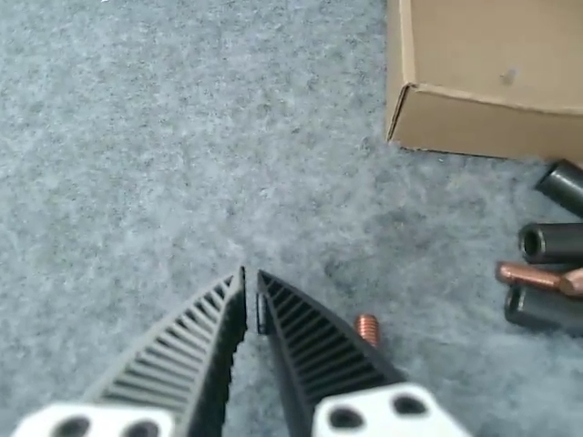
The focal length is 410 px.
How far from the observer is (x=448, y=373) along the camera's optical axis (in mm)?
154

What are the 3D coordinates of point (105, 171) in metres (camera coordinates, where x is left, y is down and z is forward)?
(0.086, -0.024, 0.191)

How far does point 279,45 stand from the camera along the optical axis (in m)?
0.228

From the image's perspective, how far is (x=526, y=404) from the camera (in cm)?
14.9

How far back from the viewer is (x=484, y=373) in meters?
0.153

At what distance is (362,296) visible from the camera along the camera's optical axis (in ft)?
0.543

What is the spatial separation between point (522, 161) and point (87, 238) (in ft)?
0.652

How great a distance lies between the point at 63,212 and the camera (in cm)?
18.3

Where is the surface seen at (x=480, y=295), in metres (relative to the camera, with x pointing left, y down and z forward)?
(-0.076, 0.029, 0.165)

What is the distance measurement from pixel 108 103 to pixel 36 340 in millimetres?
116

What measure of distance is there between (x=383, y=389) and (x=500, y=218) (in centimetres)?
12.8

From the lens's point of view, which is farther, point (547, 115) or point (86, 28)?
point (86, 28)

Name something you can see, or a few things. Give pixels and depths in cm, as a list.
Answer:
- grey carpeted counter (137, 137): 19.9 cm

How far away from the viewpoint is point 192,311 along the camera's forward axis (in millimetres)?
105

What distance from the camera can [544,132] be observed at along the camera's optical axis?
179 mm

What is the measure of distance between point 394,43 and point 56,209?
0.175 meters

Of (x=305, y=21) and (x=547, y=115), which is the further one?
(x=305, y=21)

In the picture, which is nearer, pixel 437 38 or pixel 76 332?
pixel 76 332
